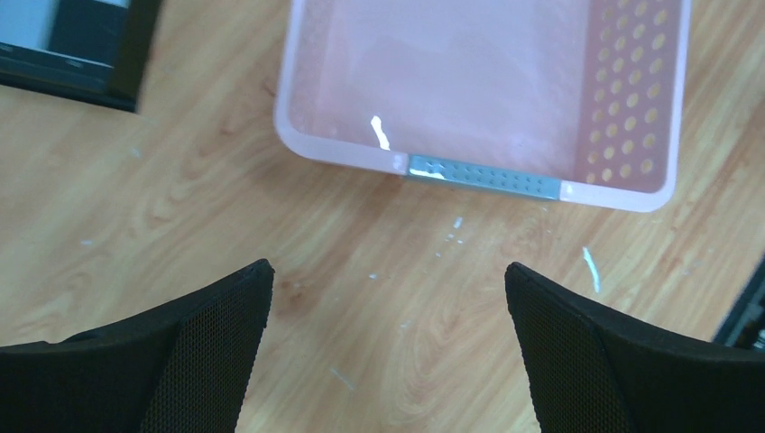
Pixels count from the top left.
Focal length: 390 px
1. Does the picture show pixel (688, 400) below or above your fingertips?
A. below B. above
A.
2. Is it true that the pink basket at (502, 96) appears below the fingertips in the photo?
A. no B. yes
A.
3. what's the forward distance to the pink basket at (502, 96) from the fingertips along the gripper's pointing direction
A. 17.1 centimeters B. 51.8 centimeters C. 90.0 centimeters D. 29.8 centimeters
A.
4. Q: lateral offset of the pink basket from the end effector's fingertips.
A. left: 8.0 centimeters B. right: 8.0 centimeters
B.
